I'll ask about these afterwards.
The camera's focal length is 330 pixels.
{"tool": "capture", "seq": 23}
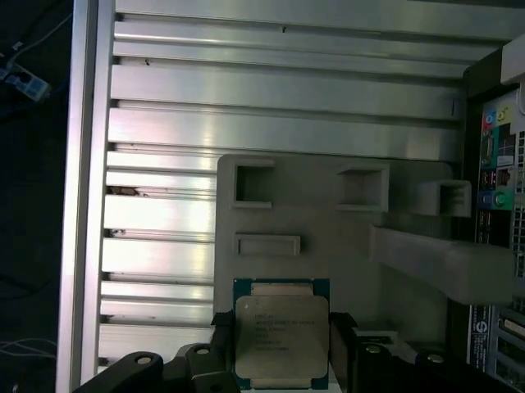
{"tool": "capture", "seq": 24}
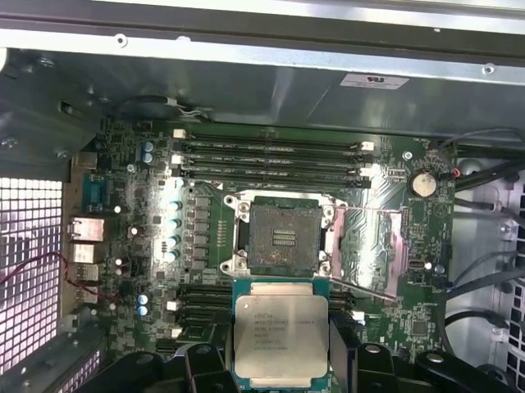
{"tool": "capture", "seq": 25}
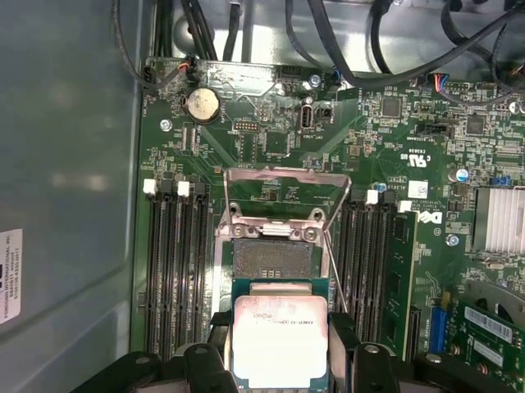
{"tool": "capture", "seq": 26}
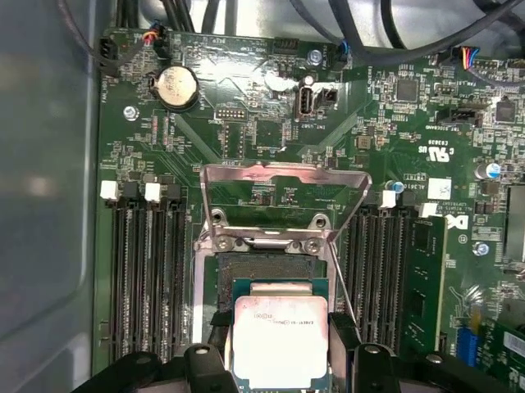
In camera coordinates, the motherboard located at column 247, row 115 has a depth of 17.3 cm.
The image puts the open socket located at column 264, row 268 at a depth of 16.9 cm.
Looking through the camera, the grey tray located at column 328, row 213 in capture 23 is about 29.5 cm away.
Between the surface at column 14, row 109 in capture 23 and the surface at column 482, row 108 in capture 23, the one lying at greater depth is the surface at column 14, row 109 in capture 23.
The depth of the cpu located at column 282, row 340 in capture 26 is 14.1 cm.
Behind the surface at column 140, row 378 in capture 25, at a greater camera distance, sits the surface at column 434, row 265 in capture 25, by 12.9 cm.
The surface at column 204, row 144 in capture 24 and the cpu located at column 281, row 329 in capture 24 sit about 17.1 cm from each other.
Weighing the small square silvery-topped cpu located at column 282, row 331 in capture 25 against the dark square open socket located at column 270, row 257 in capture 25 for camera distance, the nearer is the small square silvery-topped cpu.
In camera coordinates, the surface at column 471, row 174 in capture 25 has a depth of 21.9 cm.
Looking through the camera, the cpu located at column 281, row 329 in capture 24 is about 14.4 cm away.
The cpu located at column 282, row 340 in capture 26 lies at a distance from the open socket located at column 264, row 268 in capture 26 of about 3.9 cm.
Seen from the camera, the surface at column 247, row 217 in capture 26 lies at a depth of 17.5 cm.
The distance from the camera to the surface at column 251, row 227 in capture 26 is 17.3 cm.
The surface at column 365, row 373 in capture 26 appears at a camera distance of 9.1 cm.
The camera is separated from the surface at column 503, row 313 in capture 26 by 16.1 cm.
